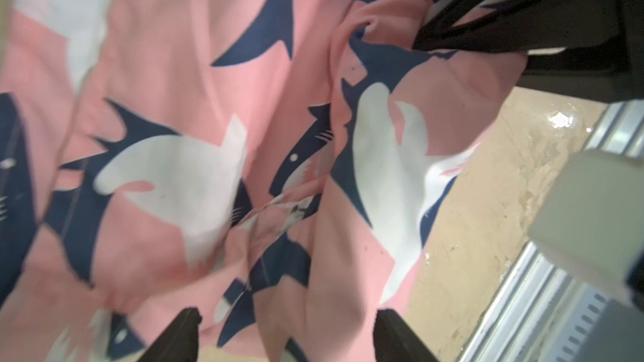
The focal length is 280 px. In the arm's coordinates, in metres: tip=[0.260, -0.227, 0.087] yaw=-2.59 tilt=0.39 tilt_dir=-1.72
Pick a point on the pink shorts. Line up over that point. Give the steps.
Pink shorts: pixel (206, 96)
Where the gripper would land: (276, 273)
Gap right in the picture ≈ -0.026 m
Gap up in the picture ≈ 0.074 m
Picture right, in the arm's axes = (cos(yaw), sin(yaw)) = (cos(-2.59), sin(-2.59)) = (-0.852, -0.524)
Picture up, in the arm's axes = (-sin(yaw), cos(yaw)) = (0.524, -0.852)
Move = gap right · picture right + gap up · picture up = -0.026 · (-0.852, -0.524) + 0.074 · (0.524, -0.852) = (0.061, -0.049) m
New position = tip + move = (0.260, -0.227) + (0.061, -0.049) = (0.321, -0.276) m
Length of the move = √(0.061² + (-0.049)²) = 0.078 m
Already lined up (within 0.02 m)? 0.078 ≥ 0.02, so no
